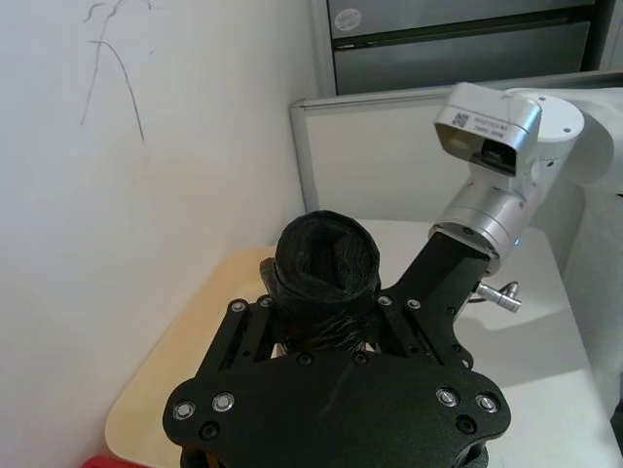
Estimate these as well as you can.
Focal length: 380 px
- How far apart are the surface at (396, 406) and the surface at (370, 51) in real space, point to point, in centimetres? Roughly is fine. Just the number.
= 127
- Looking at this photo, what's the depth of the surface at (370, 51), in centimetres? Roughly is fine. Just the number.
= 120
- The surface at (361, 55) and the surface at (590, 61): distance, in centimetres? Roughly is fine. Just the number.
= 66
- Quick one: the surface at (361, 55) or the surface at (217, 268), which is farther out from the camera?
= surface at (361, 55)
- Guess how far the surface at (23, 432) is from the lens. Give it in centimetres. Roughly is fine. Just the number.
= 34
- Looking at this photo, what's the depth of the surface at (590, 61), in centimetres? Roughly is fine. Just the number.
= 109
- Could you estimate how far the surface at (480, 308) is from the camera, in centimetres? Roughly is fine. Just the number.
= 67
